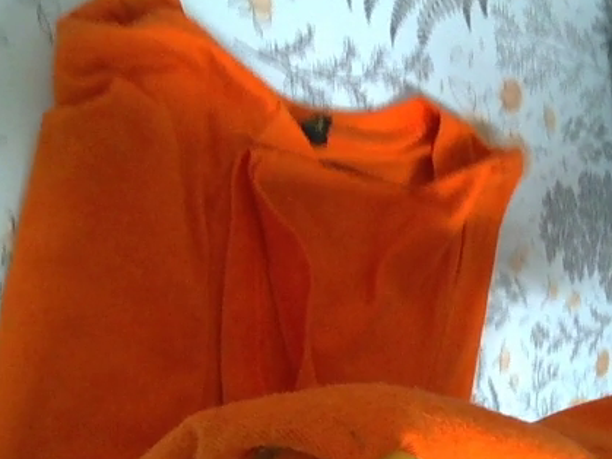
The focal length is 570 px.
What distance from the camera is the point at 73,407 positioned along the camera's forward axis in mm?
197

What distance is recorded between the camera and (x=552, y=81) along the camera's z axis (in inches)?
15.22

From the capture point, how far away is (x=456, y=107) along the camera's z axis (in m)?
0.327

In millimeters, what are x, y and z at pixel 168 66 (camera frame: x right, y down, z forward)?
(-51, -60, 221)

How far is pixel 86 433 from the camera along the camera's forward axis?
0.198 m

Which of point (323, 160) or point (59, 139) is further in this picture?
point (323, 160)

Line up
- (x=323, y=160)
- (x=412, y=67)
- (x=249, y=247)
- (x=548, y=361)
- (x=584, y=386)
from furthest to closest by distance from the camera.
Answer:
(x=584, y=386) → (x=548, y=361) → (x=412, y=67) → (x=323, y=160) → (x=249, y=247)

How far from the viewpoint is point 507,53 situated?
358 millimetres

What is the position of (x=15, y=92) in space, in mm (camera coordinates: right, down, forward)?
(-95, -45, 198)

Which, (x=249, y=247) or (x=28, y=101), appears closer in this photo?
(x=28, y=101)

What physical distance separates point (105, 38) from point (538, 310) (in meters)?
0.301

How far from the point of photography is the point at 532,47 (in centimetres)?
37.3

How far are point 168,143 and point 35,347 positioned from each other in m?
0.085

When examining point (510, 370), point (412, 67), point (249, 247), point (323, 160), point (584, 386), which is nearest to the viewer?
point (249, 247)

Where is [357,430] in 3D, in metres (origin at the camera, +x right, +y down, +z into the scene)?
(0.008, 0.032, 0.087)

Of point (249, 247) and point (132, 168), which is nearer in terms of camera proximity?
point (132, 168)

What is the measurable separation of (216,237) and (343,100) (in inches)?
3.79

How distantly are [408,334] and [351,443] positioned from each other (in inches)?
8.17

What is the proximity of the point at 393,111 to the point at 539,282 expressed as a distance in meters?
0.165

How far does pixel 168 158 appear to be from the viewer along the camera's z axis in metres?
0.220

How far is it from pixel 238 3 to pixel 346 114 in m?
0.069

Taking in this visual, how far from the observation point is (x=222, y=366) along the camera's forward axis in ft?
0.742

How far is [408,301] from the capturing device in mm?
288
